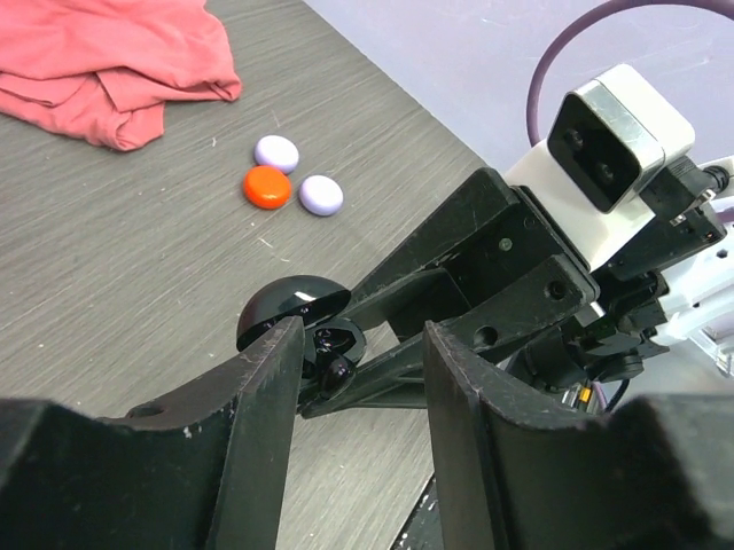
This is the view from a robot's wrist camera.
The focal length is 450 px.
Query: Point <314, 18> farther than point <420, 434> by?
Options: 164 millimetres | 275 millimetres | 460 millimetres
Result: 275 millimetres
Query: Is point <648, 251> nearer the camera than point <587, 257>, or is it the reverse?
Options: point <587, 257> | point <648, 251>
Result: point <587, 257>
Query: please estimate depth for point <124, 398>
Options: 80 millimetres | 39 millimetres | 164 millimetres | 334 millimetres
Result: 334 millimetres
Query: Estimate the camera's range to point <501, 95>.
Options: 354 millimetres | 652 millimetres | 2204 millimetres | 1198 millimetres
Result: 652 millimetres
